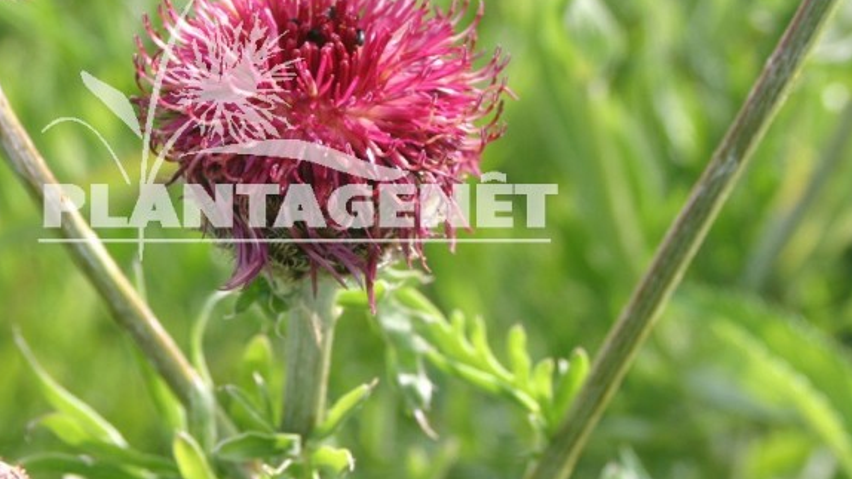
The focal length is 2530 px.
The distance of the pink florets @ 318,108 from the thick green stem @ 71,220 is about 3.4 cm.
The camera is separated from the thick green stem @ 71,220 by 31.7 cm.
